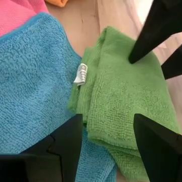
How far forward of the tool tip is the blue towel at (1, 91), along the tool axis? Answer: 3.1 cm.
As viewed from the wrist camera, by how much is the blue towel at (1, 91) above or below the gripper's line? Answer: Nudge it 0.9 cm up.
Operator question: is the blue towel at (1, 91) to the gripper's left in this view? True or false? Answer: true
